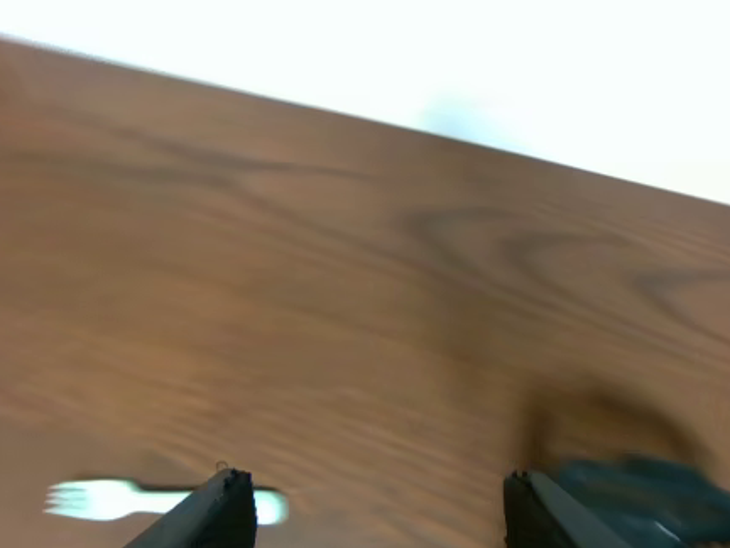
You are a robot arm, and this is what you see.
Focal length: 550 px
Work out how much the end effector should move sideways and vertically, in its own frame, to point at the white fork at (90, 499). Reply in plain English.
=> In the gripper frame, pointing the fingers straight at the white fork at (90, 499) calls for a shift of 8.0 in left and 8.8 in down.
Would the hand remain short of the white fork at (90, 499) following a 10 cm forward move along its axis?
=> yes
